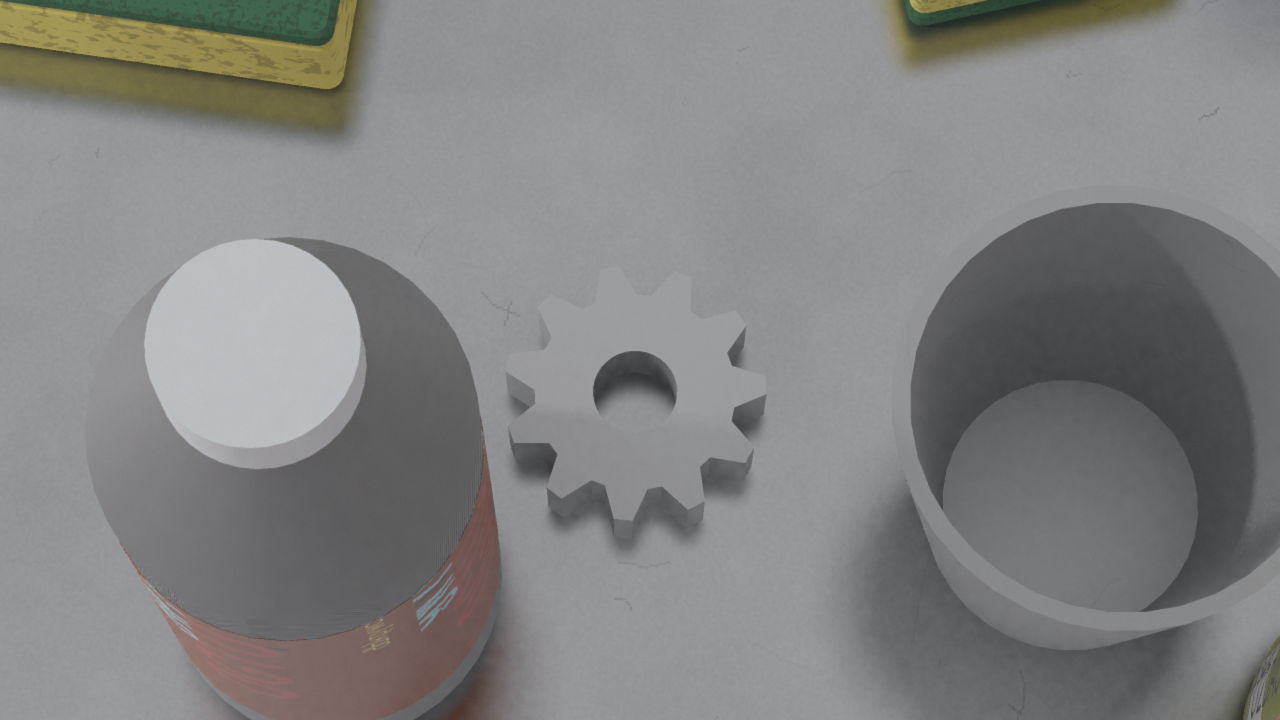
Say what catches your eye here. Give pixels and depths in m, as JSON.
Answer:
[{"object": "bottle", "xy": [301, 480], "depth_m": 0.569}]

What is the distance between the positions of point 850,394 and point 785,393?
0.039ft

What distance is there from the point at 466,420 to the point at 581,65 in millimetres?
153

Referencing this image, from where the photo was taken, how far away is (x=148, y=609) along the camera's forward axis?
70.9cm

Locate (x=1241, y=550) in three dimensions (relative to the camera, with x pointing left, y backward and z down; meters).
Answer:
(-0.101, -0.665, 0.032)

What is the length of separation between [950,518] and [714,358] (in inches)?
2.02

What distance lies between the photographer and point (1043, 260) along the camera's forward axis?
66.4 cm

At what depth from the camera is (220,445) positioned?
0.55 m

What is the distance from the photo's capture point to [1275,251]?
0.65 meters

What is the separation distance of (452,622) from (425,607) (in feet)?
0.10

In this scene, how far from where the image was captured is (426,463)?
1.925 feet

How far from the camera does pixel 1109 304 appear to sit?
0.68m

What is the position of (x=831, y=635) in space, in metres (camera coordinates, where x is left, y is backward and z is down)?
(-0.034, -0.708, 0.049)

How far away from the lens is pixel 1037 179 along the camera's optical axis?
0.73 meters

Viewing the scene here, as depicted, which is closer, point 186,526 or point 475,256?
point 186,526

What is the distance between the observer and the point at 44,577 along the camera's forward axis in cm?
71.0

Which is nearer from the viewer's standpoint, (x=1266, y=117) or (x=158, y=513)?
(x=158, y=513)

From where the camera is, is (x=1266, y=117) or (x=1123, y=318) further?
(x=1266, y=117)
